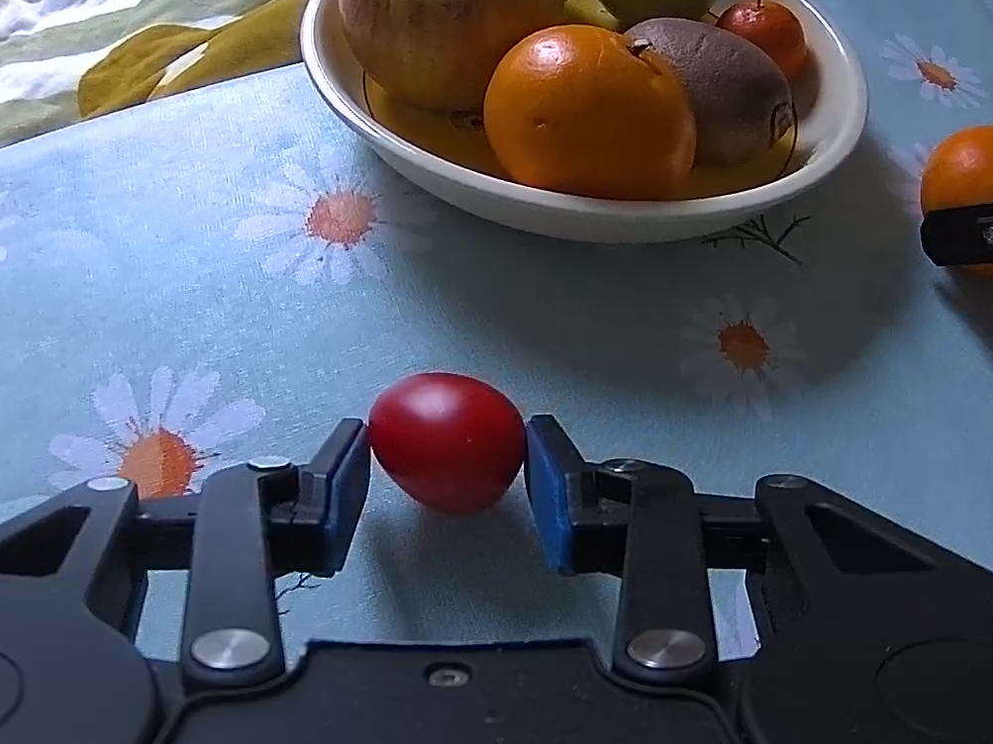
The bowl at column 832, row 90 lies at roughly 23.3 centimeters from the camera.
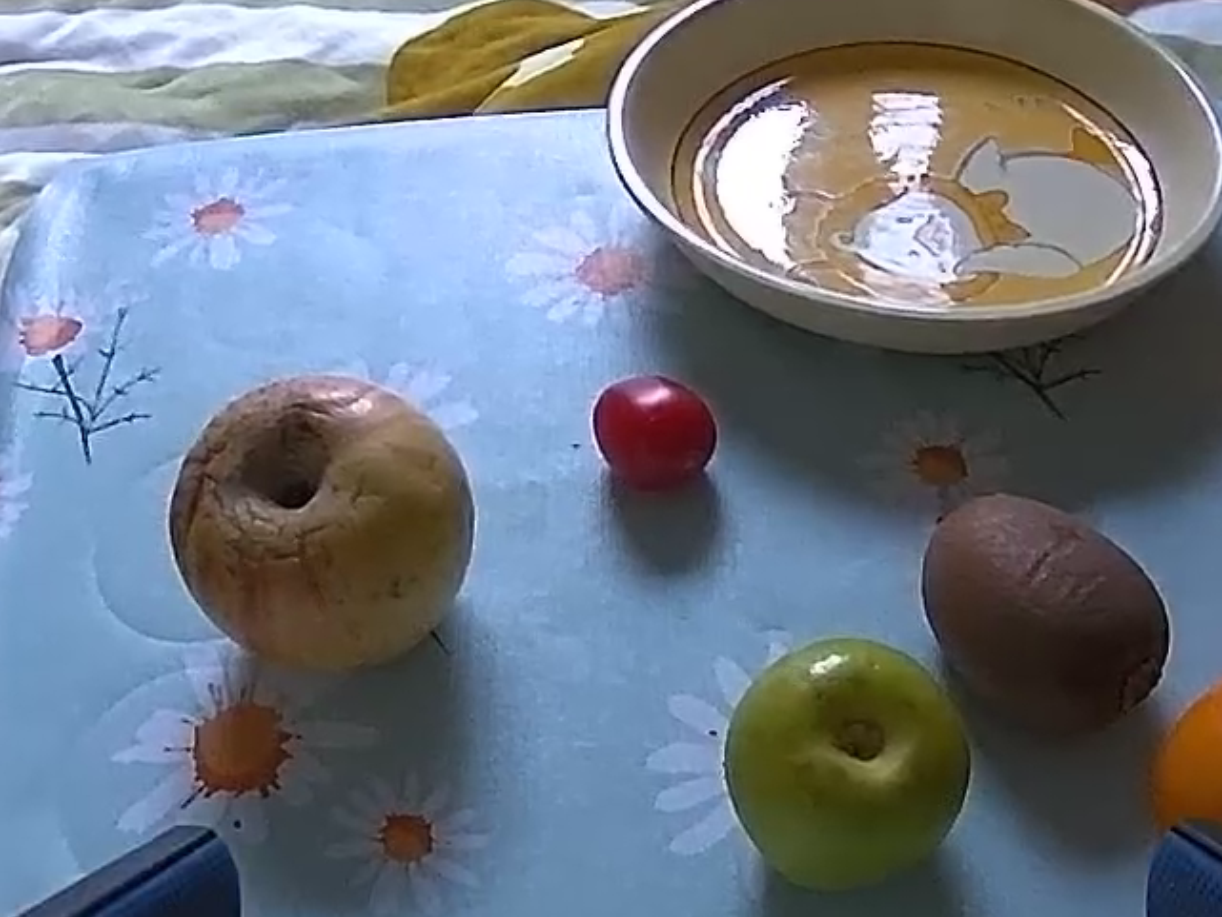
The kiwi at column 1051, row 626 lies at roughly 31.1 centimeters from the camera.
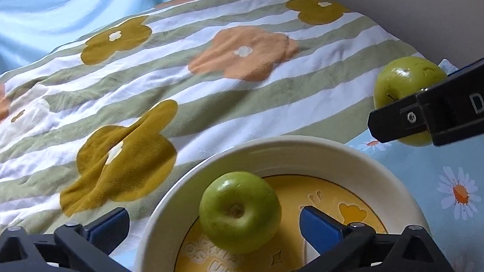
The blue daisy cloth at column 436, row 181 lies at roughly 18.1 centimeters from the camera.
